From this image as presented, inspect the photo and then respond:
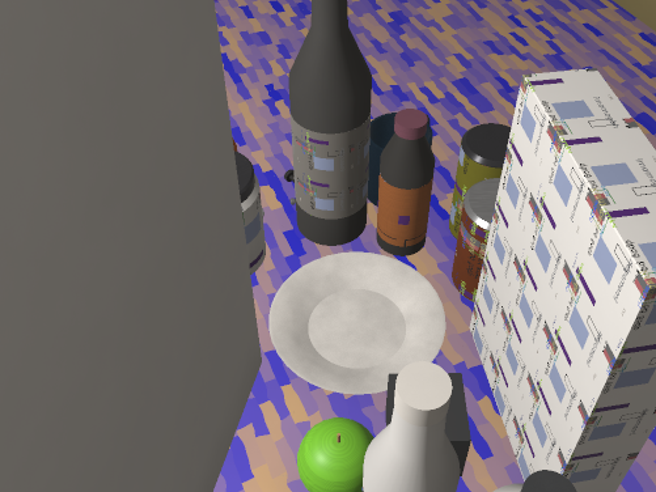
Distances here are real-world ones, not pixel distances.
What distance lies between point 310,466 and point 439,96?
56.2 centimetres

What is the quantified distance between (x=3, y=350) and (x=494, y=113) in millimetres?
759

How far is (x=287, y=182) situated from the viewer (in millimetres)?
843

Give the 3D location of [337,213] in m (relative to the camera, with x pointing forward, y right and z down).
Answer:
(0.741, 0.009, -0.032)

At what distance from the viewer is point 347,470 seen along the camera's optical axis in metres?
0.549

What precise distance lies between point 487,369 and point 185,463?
283 mm

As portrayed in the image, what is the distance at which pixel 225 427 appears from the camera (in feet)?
1.964

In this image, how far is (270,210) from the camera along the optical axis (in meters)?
0.813

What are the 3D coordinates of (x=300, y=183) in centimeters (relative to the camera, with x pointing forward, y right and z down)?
(73.1, -2.7, -6.2)

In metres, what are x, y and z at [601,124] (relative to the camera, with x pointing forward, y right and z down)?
(0.450, 0.171, -0.076)

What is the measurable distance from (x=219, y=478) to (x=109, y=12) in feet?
1.347

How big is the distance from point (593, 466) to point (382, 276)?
0.285 metres

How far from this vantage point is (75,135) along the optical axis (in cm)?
30.0

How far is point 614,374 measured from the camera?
42.0 cm

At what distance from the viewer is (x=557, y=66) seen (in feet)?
3.286

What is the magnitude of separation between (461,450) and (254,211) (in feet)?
0.938

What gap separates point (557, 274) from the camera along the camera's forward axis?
47.4 cm

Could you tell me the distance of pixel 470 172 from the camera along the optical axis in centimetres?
69.9
